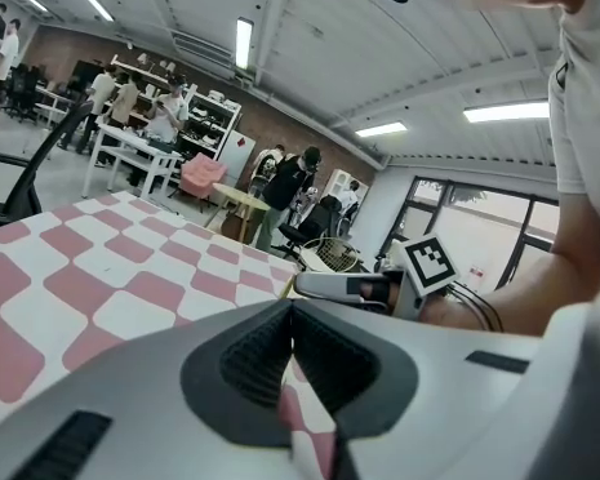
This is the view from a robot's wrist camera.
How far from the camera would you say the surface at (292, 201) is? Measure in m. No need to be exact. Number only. 2.1
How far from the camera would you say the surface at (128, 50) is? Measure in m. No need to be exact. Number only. 1.9
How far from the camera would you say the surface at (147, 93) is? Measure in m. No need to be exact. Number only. 2.5
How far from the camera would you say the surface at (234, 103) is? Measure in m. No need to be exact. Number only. 3.0
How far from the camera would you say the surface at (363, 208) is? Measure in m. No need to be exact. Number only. 5.1
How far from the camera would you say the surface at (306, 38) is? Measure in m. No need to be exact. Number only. 1.7
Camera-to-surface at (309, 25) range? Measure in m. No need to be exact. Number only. 1.5
